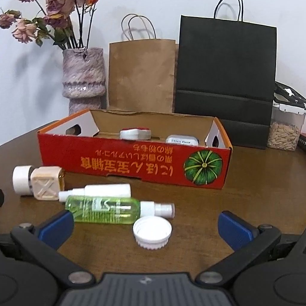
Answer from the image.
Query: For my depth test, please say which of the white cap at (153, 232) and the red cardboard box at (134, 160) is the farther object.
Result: red cardboard box
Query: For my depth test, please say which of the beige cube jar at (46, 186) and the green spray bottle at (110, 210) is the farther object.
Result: beige cube jar
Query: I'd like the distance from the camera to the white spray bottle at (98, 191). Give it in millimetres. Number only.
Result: 282
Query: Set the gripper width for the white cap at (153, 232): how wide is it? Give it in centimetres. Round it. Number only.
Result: 4
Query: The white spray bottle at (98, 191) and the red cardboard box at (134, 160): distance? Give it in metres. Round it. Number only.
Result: 0.09
